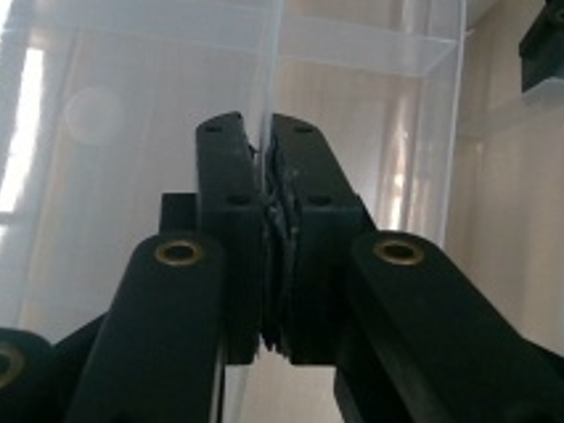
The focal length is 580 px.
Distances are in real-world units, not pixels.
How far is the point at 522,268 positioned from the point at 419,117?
0.092 meters

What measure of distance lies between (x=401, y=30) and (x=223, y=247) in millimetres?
265

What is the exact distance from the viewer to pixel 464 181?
31.0 centimetres

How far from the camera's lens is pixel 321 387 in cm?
29.6

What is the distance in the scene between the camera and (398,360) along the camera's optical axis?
0.065 meters

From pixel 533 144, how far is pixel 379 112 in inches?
3.18

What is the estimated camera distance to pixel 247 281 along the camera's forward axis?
0.282ft

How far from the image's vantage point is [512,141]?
313 millimetres

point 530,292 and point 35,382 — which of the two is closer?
point 35,382

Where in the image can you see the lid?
(274,14)

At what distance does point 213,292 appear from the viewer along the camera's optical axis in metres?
0.069

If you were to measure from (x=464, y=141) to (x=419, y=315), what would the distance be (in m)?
0.262

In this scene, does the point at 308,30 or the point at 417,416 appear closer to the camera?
the point at 417,416

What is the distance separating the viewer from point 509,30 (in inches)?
12.47

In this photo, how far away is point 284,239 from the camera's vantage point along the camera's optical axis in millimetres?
90

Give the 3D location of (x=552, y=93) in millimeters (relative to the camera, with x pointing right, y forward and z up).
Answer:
(109, 246, 49)

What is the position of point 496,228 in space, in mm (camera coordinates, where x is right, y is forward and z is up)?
(108, 309, -8)
